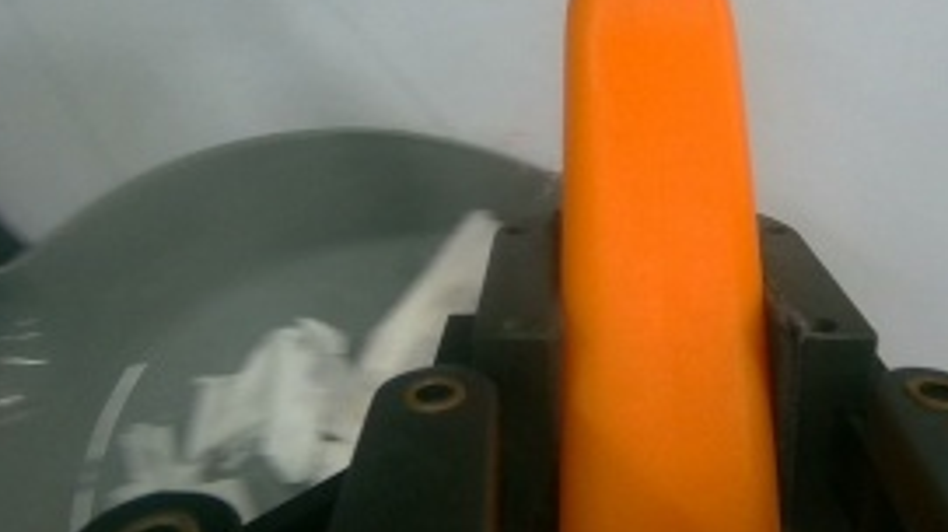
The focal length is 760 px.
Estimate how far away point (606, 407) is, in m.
0.080
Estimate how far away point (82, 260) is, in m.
0.209
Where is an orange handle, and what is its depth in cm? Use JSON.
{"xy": [669, 519], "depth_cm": 7.5}
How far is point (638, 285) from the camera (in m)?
0.085
